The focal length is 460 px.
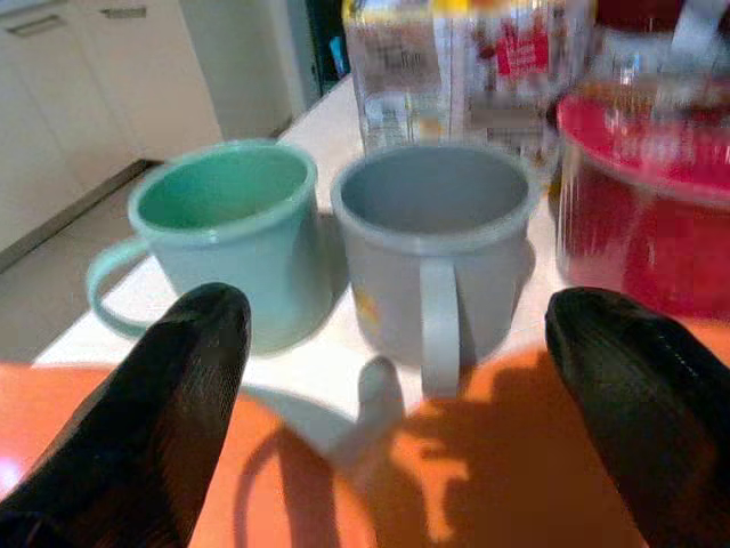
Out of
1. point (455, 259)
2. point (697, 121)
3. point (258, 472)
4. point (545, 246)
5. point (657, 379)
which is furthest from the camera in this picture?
point (545, 246)

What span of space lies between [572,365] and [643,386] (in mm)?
20

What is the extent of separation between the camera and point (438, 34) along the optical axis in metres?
0.26

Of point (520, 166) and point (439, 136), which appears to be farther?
point (439, 136)

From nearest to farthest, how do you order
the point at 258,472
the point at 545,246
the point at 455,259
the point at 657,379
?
the point at 657,379 → the point at 258,472 → the point at 455,259 → the point at 545,246

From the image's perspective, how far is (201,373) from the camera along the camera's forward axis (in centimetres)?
7.1

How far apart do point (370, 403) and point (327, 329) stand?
0.05m

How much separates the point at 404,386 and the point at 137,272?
184mm

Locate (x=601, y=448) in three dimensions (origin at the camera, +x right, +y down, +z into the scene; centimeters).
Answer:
(4.2, 3.2, 8.2)

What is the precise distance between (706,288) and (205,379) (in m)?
0.20

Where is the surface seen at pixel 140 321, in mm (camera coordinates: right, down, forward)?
(-124, 30, 251)

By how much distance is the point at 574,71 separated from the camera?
9.99 inches

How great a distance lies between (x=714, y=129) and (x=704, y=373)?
0.596ft

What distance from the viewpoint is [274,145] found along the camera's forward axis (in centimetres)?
22.4

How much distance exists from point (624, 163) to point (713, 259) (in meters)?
0.05

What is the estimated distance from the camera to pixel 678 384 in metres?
0.07

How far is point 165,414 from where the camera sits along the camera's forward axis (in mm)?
60

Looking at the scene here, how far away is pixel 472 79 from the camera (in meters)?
0.27

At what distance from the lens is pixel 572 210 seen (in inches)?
8.48

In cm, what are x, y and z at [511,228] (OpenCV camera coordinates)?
(5.1, -1.4, 16.3)

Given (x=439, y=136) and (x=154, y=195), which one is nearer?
(x=154, y=195)

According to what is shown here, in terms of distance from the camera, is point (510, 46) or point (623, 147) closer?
point (623, 147)

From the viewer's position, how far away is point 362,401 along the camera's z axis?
203 millimetres
